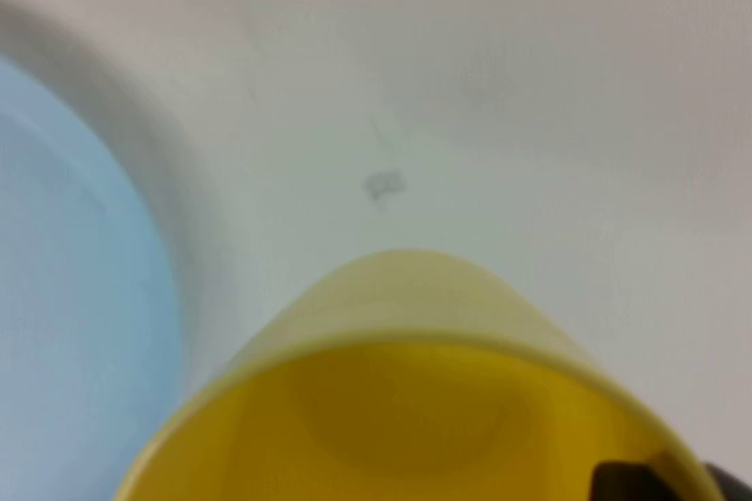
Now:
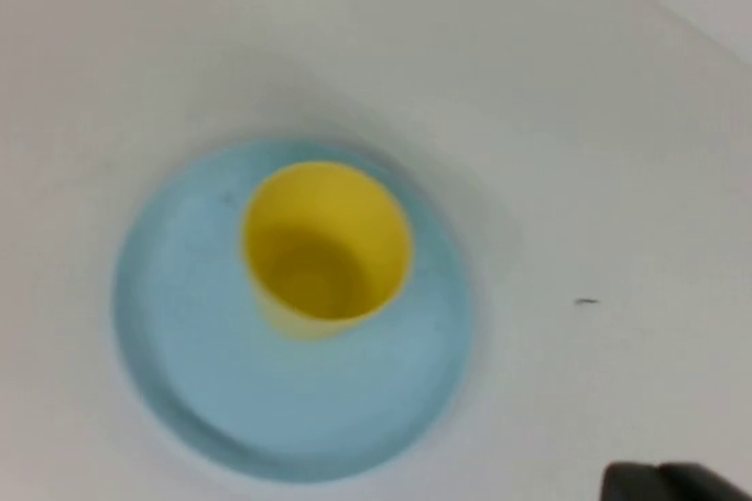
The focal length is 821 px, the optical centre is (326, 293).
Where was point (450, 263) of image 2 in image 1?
[178, 220]
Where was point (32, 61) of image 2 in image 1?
out of view
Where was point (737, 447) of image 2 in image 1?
[659, 378]
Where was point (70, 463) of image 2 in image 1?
out of view
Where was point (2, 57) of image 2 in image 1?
out of view
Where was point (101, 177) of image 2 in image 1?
out of view
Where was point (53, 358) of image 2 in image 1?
out of view
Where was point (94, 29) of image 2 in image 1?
out of view
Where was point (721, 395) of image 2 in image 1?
[626, 309]
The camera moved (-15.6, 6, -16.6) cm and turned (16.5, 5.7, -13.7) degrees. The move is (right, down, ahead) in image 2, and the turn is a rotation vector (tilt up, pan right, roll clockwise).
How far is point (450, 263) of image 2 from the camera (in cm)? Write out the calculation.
In image 1: (178, 220)
Lens distortion: small
With the camera's turn undone = (178, 220) rotated by (-16.5, -5.7, 13.7) degrees = (84, 413)
Parallax in x = 84 - 450 = -366 px
Pixels from centre = 84 - 326 = -242 px
Depth = (focal length × move right - pixels from centre × move ahead) / parallax = (821 × (-15.6) - (-242) × (-16.6)) / (-366) = (-12807.6 - 4017.2) / (-366) = -16824.8 / (-366) = 46.0 cm
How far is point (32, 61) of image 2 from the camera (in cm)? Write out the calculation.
In image 1: out of view, so can't triangulate
Depth ≈ 45.7 cm
